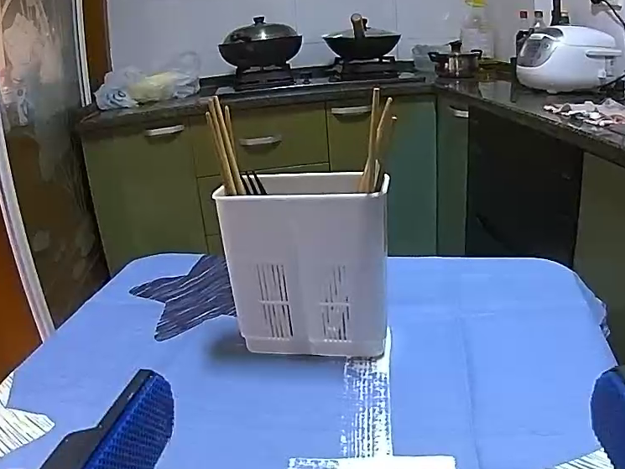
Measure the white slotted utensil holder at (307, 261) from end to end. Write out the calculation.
True size ≈ 16.4 cm
Opposite edges: (301, 174), (301, 353)
Size in pixels = 353 − 174 = 179 px
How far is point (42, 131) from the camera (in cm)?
130.3
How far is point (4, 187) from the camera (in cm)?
103.0
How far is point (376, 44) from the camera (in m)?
1.880
